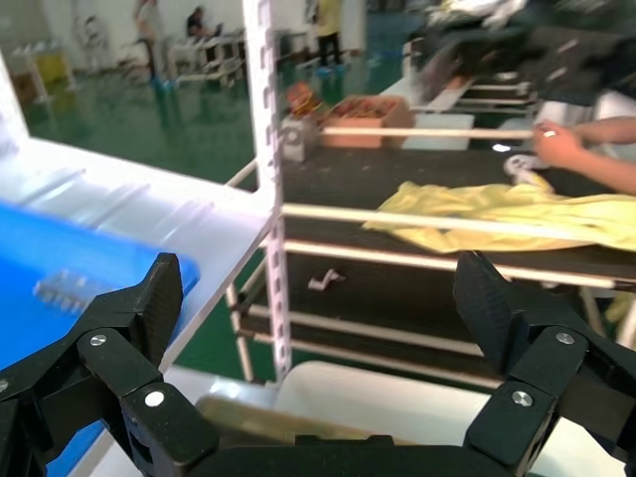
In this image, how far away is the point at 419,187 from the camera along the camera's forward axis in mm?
1348

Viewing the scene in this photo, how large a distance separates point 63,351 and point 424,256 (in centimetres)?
103.3

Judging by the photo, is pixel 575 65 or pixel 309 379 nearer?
pixel 575 65

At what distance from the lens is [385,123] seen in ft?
5.621

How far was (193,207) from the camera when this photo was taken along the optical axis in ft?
2.057

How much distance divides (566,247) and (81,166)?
1012mm

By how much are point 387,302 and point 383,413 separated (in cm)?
76.5

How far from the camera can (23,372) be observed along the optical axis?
9.2cm

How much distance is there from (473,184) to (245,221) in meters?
0.937

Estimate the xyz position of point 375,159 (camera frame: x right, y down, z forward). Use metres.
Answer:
(0.204, -0.286, 1.586)

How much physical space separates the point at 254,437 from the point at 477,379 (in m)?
0.828

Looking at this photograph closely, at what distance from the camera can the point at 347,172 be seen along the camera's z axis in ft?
4.885

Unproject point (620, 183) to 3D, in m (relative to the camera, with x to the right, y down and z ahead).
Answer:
(0.693, -0.126, 1.030)

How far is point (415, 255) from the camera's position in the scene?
108.8 cm

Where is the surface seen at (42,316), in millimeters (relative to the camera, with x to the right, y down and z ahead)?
(-272, 77, 407)

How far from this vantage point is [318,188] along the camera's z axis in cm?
139.1

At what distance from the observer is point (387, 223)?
1.113m

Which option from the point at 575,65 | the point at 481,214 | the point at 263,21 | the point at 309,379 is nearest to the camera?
the point at 575,65

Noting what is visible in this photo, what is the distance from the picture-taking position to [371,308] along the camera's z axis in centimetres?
142.3

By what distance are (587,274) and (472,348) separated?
429mm

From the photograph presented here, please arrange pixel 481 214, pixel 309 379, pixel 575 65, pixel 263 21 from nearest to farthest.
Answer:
pixel 575 65
pixel 263 21
pixel 309 379
pixel 481 214

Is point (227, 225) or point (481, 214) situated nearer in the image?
point (227, 225)

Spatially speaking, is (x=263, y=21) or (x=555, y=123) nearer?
(x=263, y=21)
